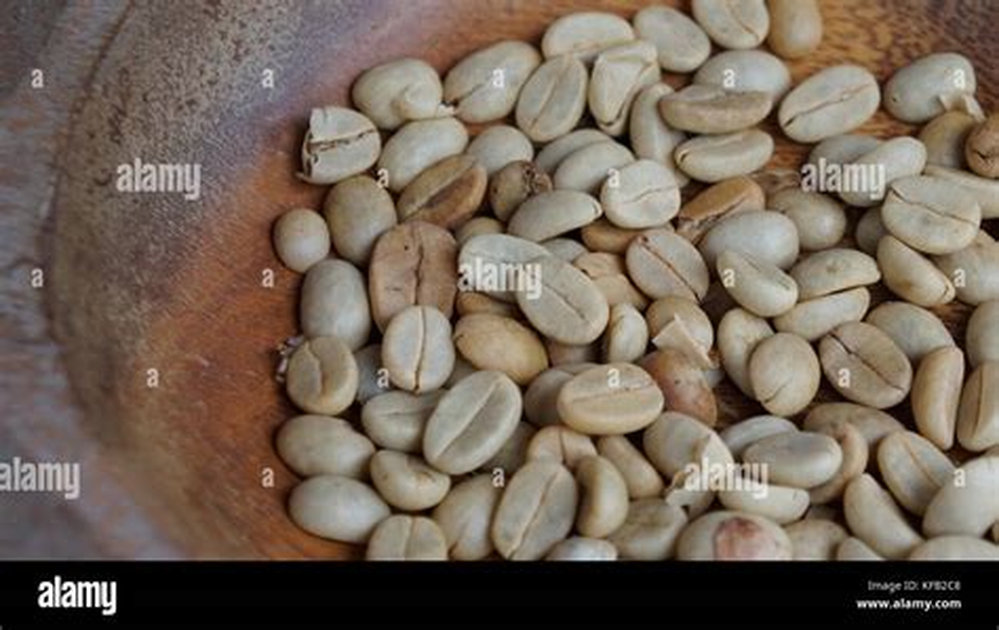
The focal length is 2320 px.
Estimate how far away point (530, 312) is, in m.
0.215
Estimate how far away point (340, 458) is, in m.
0.207
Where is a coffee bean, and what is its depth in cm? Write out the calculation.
Pixel: (473, 422)
Endpoints: (435, 466), (508, 380)
Apparent size = sqrt((508 - 435)^2 + (466 - 380)^2) = 113 px
Real size: about 1.0 cm
Distance from the camera = focal length * real size / apparent size = 2320 * 1.0 / 113 = 20.5 cm
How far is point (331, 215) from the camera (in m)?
0.227
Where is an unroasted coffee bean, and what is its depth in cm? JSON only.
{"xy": [734, 538], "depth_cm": 19.5}
